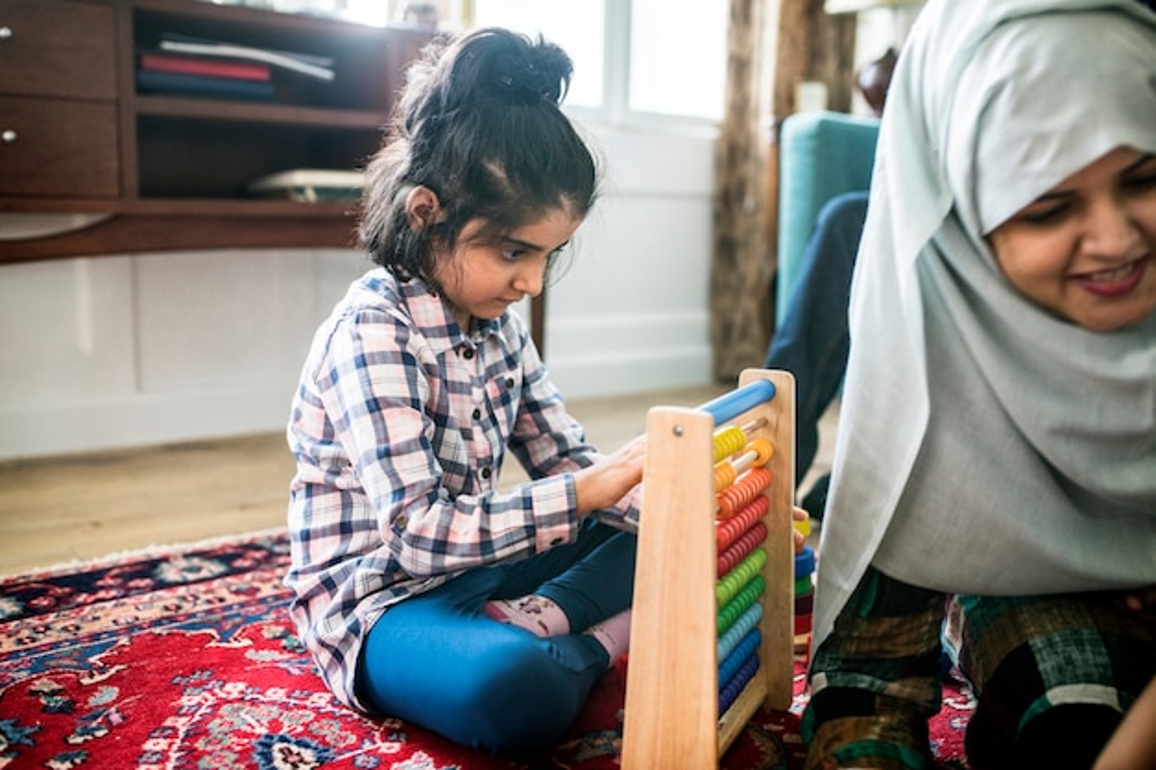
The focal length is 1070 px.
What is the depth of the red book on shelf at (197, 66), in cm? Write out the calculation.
Edges: (139, 61), (271, 73)
Physical size ≈ 23.4 cm
Size in pixels = √((271 - 139)² + (73 - 61)²) = 133 px
Distance from the camera = focal length · physical size / size in pixels = 1070 · 23.4 / 133 = 188.3 cm
